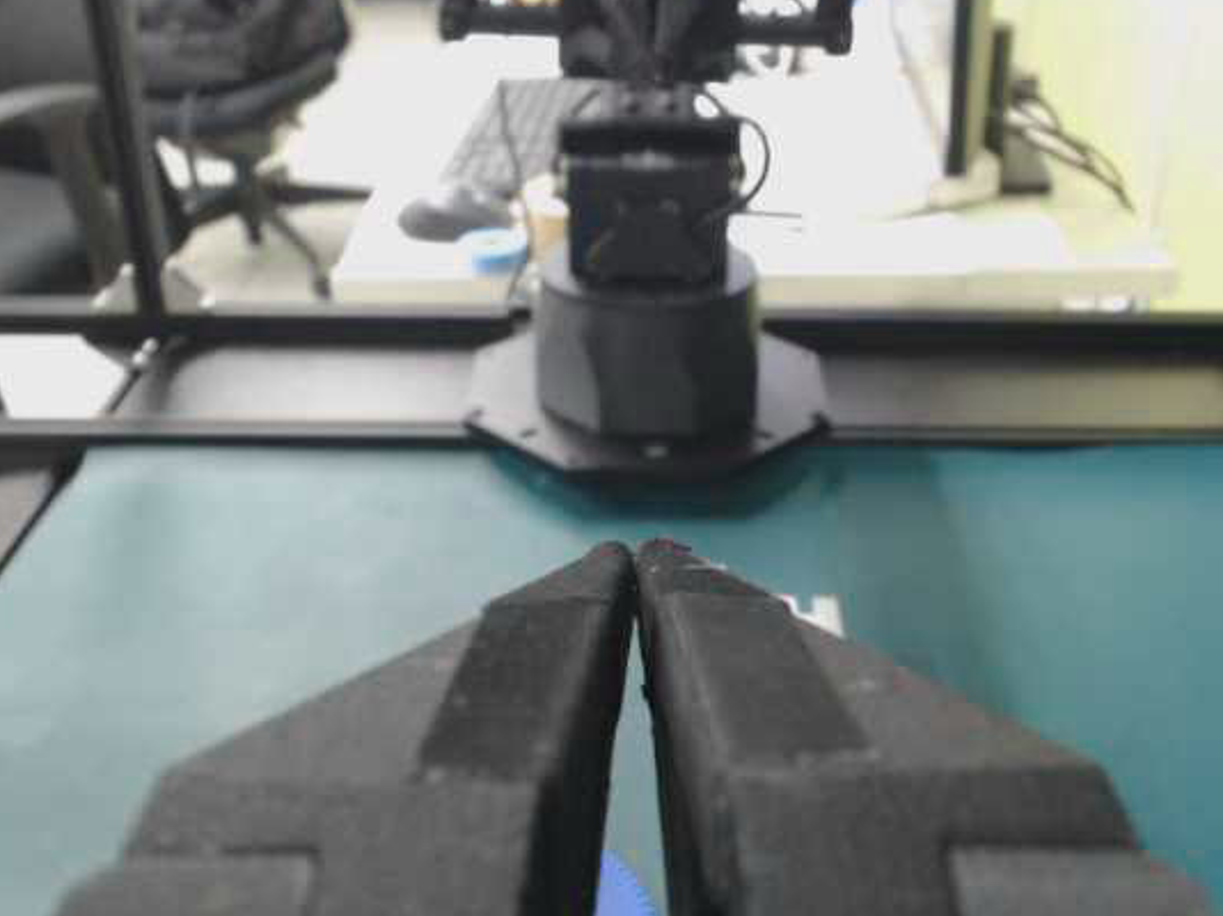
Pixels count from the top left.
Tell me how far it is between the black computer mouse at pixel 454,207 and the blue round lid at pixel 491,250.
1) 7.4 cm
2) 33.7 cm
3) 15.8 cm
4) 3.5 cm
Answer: 1)
